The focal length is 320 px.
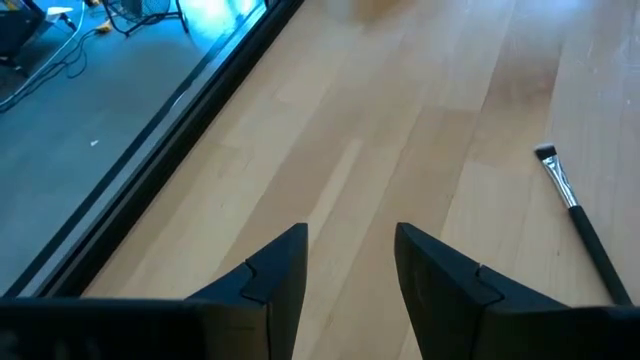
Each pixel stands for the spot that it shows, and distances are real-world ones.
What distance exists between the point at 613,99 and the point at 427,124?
0.139 meters

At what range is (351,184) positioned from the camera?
0.260 meters

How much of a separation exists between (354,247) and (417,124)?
0.120 m

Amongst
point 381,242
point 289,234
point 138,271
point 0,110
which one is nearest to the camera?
point 289,234

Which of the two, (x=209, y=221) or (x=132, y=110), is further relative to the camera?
(x=132, y=110)

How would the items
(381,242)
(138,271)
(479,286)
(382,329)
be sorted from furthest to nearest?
(138,271) → (381,242) → (382,329) → (479,286)

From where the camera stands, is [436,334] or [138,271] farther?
[138,271]

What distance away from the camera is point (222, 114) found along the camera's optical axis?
34.0 centimetres

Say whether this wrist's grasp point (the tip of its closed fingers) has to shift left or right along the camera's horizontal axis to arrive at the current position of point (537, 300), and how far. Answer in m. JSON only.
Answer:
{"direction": "right", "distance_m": 0.030}

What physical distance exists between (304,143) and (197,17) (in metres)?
2.816

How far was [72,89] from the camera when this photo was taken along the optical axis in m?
2.487

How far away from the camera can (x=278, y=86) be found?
1.125 feet

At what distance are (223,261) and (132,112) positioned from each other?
2.309 meters

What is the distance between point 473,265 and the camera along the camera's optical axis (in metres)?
0.074

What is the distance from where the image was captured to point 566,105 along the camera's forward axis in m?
0.253

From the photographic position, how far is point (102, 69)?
8.353 ft

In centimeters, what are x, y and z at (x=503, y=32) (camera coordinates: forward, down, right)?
(31.2, -14.7, 17.5)

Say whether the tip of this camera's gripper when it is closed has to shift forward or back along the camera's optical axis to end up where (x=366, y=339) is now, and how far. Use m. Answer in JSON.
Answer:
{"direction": "forward", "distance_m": 0.090}

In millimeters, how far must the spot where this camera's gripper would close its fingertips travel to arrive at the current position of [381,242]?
126

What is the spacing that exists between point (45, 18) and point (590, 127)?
173.05 inches

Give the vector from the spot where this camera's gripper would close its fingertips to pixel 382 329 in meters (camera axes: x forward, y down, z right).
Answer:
(0.091, 0.072, 0.027)

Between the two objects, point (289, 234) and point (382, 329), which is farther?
point (382, 329)

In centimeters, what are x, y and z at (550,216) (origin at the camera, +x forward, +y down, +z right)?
(21.2, 2.2, 15.0)

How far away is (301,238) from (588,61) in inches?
12.42

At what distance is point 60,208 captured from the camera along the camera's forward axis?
6.000ft

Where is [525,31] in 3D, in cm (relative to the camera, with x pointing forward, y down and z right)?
(30.6, -14.5, 19.3)

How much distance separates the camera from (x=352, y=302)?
0.699 feet
